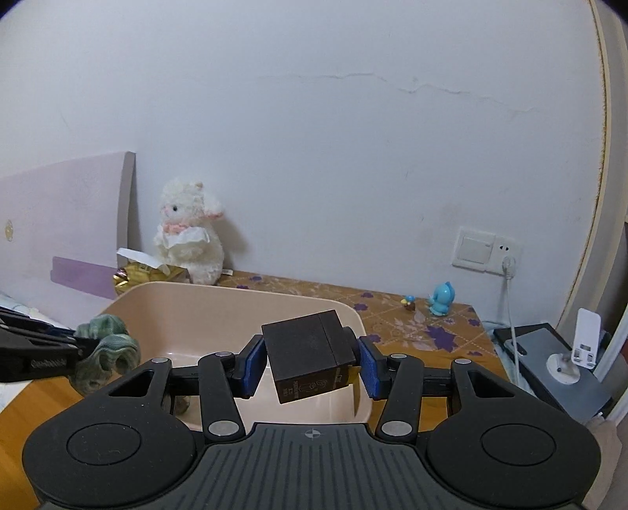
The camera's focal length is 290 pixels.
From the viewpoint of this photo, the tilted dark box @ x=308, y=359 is 12 centimeters away.
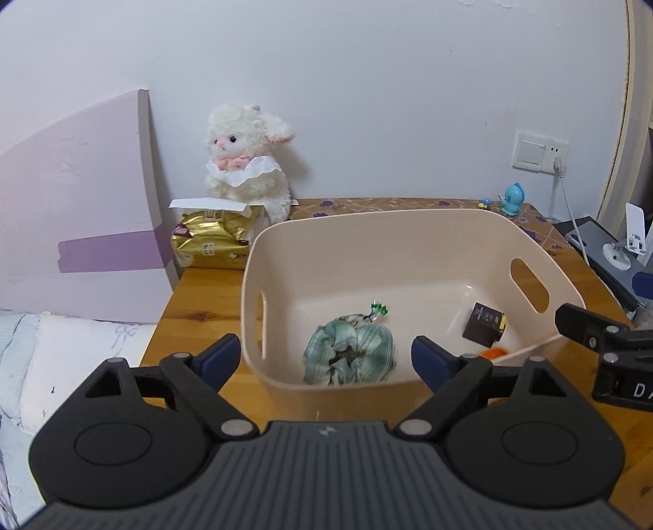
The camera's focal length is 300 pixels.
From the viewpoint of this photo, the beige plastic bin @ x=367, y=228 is 33 centimeters away.
